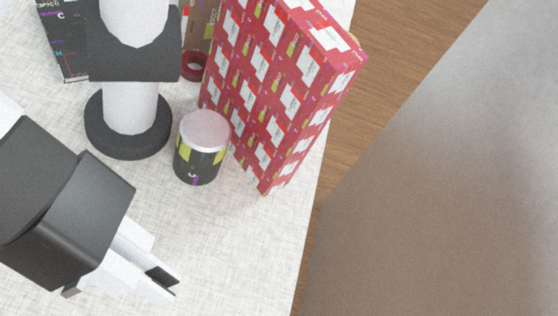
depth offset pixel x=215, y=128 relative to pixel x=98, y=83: -11.3 cm
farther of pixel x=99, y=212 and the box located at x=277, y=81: The box located at x=277, y=81
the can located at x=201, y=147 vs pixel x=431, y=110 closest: The can located at x=201, y=147
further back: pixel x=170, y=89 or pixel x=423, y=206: Pixel x=423, y=206
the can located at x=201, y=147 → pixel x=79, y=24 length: 36.7 cm
